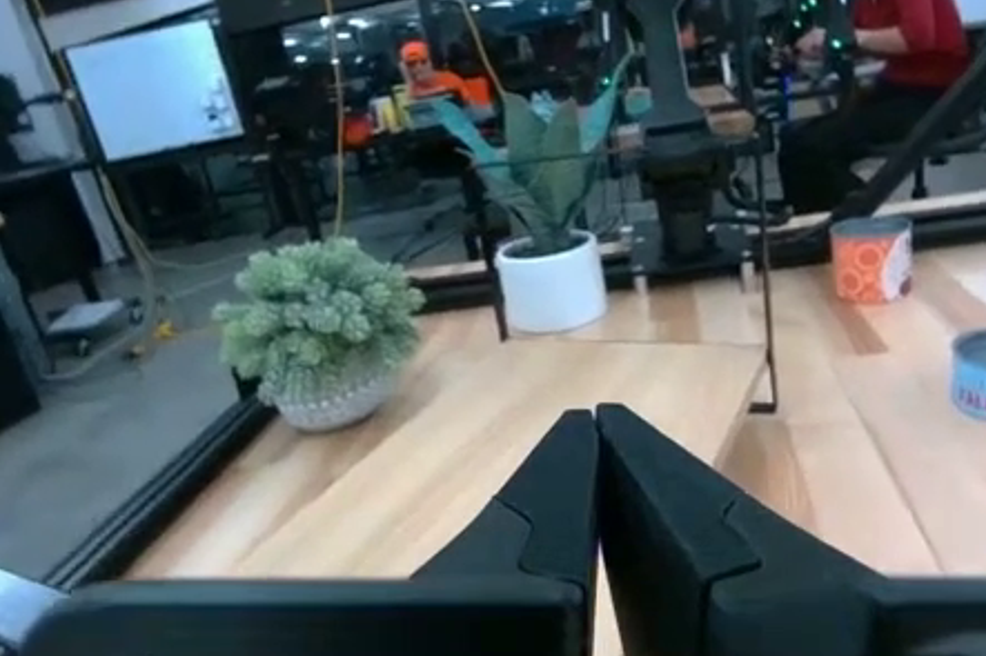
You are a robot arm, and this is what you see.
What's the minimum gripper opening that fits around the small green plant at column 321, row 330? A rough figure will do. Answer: approx. 14 centimeters
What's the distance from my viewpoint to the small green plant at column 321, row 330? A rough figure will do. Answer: approx. 50 centimeters
